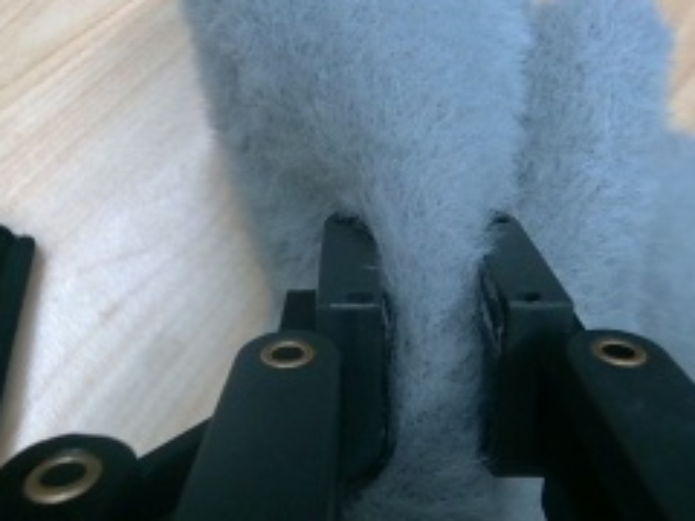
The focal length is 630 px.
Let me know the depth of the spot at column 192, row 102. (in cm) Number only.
18.7

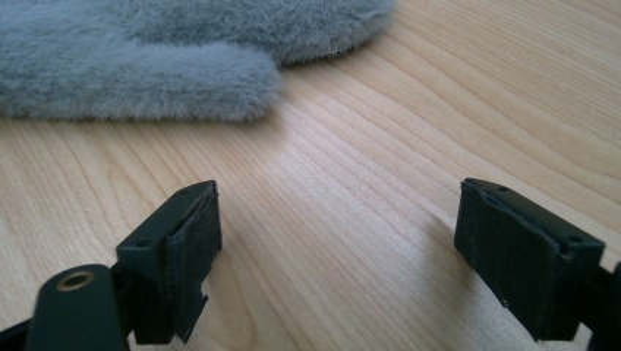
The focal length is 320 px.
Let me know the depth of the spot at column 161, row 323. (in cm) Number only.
6.3

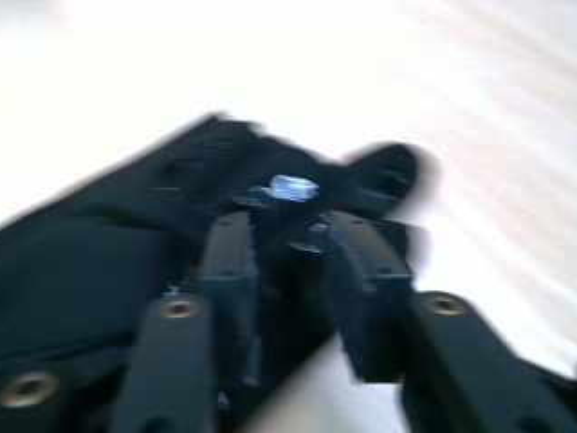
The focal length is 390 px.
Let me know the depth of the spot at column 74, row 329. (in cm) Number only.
10.1

